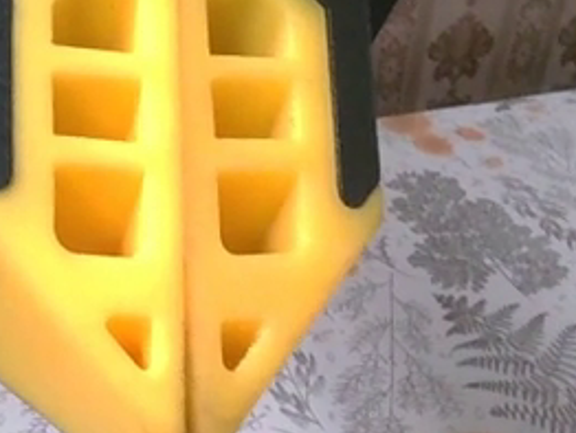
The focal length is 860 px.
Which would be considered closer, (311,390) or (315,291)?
(315,291)

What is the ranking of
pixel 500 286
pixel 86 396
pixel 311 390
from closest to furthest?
pixel 86 396
pixel 311 390
pixel 500 286

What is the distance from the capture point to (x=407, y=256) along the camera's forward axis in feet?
2.058

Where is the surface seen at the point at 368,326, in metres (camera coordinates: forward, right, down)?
(0.564, 0.049, 0.070)

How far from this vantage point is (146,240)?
0.094 meters

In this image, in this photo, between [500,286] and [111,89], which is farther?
[500,286]

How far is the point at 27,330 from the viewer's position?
0.093 meters

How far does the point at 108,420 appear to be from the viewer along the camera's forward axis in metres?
0.093

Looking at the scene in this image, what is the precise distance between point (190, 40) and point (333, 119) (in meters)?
0.020

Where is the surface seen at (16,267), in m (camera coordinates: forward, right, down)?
(0.088, -0.029, 0.005)

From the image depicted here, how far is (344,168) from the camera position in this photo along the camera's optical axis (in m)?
0.106

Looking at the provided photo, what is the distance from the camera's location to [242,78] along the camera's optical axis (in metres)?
0.104

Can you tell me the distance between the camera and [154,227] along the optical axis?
94mm

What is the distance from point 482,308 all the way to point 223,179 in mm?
509

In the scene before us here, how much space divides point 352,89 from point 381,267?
1.672ft

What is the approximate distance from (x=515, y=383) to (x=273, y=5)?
46.6 centimetres

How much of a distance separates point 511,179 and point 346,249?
63.7cm

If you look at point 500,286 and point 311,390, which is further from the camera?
point 500,286

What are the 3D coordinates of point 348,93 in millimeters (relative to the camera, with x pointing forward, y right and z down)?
(109, 7, -15)

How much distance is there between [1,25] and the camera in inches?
3.66

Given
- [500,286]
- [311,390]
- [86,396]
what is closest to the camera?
[86,396]

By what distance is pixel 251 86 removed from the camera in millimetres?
105

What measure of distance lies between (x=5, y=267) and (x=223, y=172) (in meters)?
0.027
